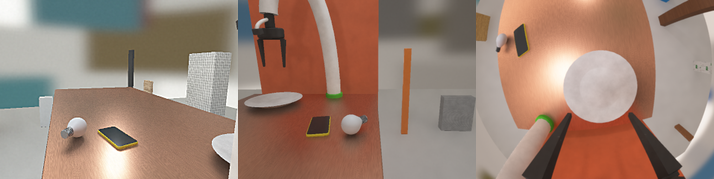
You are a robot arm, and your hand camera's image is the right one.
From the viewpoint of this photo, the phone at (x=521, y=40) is 0.25 m away.
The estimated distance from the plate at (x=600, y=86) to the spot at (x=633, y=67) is 0.14 m.
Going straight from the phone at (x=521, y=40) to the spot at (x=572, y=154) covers 0.52 m.
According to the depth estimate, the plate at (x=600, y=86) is 0.32 m from the camera.
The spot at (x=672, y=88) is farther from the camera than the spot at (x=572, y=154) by 1.02 m.
